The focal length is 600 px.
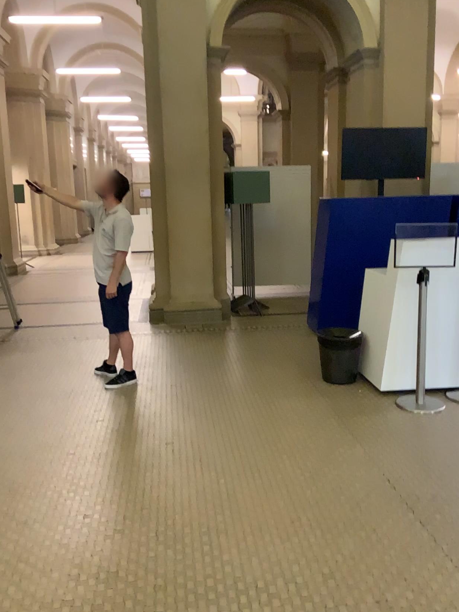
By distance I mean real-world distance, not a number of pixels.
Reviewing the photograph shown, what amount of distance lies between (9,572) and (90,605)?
439 millimetres

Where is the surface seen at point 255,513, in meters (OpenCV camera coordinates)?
(0.12, 1.00, 2.87)

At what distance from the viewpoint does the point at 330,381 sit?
467cm

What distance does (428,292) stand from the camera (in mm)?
4170

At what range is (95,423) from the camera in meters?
4.05

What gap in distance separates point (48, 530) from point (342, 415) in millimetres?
2089

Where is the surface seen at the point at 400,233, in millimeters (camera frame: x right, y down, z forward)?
(1202, -509, 4135)

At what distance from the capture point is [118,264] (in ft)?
15.4

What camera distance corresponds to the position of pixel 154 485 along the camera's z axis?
3.18 m

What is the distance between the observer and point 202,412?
4184mm

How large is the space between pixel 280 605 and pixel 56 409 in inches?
102

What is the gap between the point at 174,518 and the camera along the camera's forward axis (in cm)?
284

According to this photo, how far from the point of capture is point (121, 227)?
459 cm

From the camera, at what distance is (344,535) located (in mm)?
2660

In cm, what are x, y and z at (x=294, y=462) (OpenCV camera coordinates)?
(37, 89, 339)
